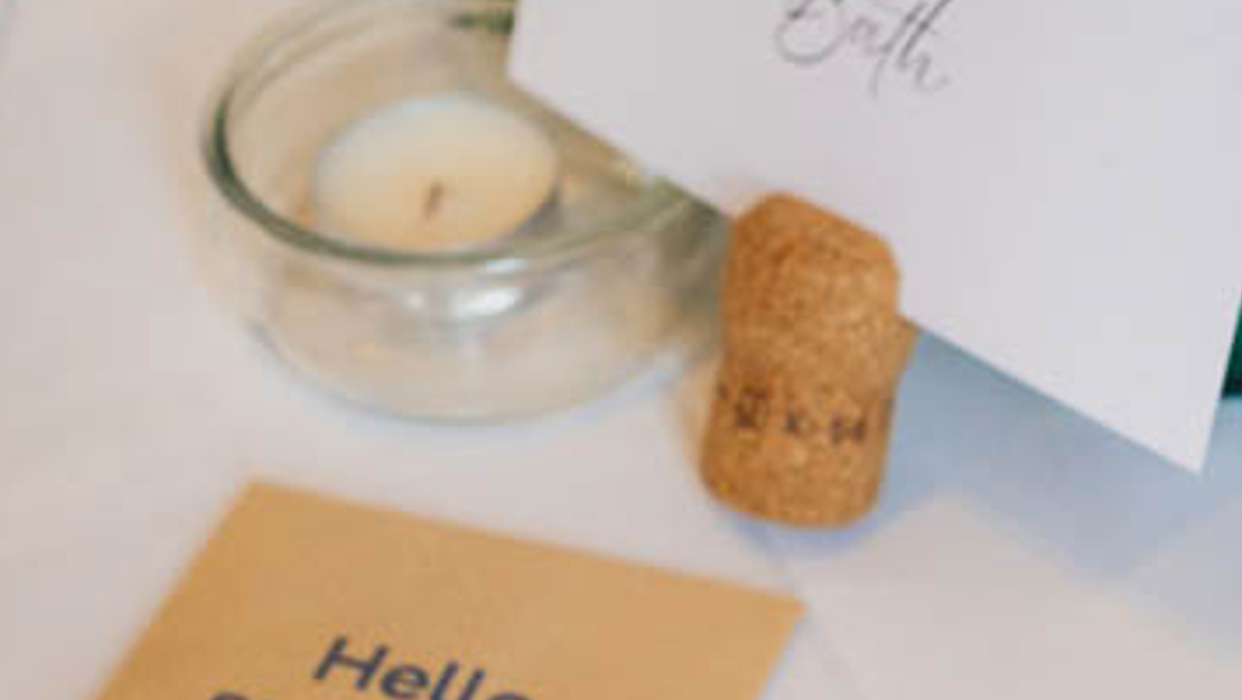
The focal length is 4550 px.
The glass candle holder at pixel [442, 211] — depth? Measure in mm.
The camera is 628 mm from the glass candle holder at pixel [442, 211].
